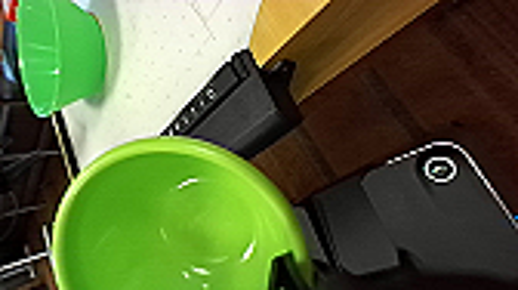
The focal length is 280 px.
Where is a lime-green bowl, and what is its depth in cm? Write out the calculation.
Location: (177, 220)
Endpoints: (60, 212), (291, 212)
Size in the image = 291 - 60 = 231 px
Physical size: about 12.1 cm
Depth = focal length * physical size / size in the image = 280 * 12.1 / 231 = 14.7 cm
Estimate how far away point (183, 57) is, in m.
0.32
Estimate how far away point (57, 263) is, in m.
0.16
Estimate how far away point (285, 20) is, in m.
0.21
